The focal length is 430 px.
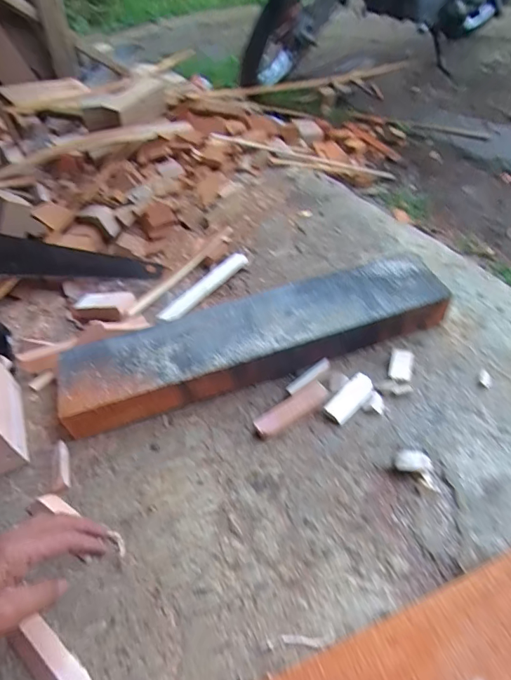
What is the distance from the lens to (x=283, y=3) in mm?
1373

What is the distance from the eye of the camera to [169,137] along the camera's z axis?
1.063 m

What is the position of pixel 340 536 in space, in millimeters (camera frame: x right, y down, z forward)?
(95, 221, 485)

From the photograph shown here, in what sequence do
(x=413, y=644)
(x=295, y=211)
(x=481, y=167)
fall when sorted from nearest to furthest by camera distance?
(x=413, y=644)
(x=295, y=211)
(x=481, y=167)

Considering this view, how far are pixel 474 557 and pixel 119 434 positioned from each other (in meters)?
0.458

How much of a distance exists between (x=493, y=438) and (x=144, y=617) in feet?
1.495

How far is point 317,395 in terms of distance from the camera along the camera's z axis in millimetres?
598

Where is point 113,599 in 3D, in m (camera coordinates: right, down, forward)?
(-0.153, 0.278, 0.463)

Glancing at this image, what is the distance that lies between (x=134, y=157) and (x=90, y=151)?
10.3 cm

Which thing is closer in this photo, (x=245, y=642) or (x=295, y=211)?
(x=245, y=642)

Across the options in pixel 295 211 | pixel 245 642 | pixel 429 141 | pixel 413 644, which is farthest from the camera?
pixel 429 141

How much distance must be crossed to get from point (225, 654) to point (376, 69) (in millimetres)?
2170

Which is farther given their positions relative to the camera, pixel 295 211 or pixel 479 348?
pixel 295 211

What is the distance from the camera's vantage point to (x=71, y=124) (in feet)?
4.141

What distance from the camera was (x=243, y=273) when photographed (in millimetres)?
822

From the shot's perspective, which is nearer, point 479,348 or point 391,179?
point 479,348

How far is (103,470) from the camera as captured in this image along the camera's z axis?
57.0 cm

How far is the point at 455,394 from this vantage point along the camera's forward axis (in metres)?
0.594

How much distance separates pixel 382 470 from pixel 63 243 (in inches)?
28.56

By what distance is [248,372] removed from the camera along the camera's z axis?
0.614 meters

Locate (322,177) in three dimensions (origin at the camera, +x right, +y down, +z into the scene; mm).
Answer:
(171, -415, 1099)

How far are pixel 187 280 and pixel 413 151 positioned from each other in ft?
2.895

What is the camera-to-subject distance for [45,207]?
94.3 centimetres
